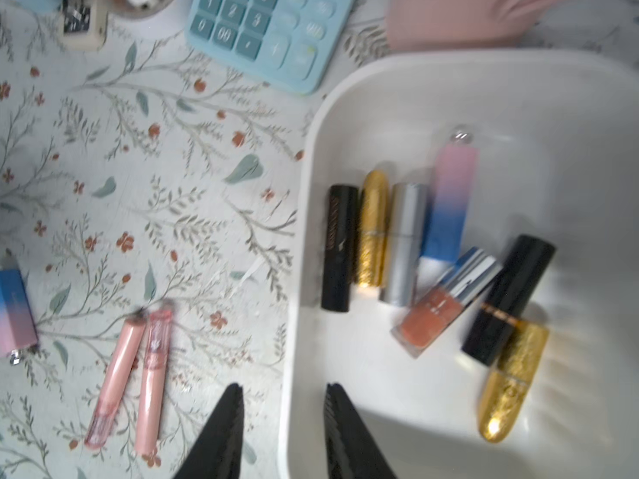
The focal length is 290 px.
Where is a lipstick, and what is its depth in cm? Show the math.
Position in the image: (125, 350)
Edge pixels: (93, 449), (136, 315)
Size in pixels = √((136 − 93)² + (449 − 315)²) = 141 px
Real size ≈ 11.2 cm
Depth = focal length × real size ÷ size in pixels = 290 × 11.2 ÷ 141 = 23.0 cm
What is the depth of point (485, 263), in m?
0.180
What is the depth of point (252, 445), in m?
0.229
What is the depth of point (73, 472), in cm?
25.9
